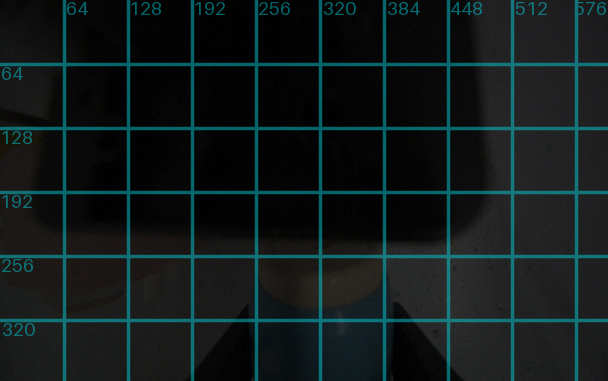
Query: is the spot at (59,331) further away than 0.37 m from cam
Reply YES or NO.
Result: NO
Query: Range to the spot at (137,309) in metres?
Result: Approx. 0.171 m
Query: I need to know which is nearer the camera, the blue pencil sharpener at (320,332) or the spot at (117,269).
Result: The blue pencil sharpener at (320,332)
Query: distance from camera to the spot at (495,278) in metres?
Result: Approx. 0.133 m
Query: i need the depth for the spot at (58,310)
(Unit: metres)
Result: Approx. 0.097 m
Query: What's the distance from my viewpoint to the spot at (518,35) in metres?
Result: Approx. 0.130 m
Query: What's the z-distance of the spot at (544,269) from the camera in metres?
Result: Approx. 0.129 m
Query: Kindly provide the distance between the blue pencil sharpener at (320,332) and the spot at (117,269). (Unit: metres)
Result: Approx. 0.101 m
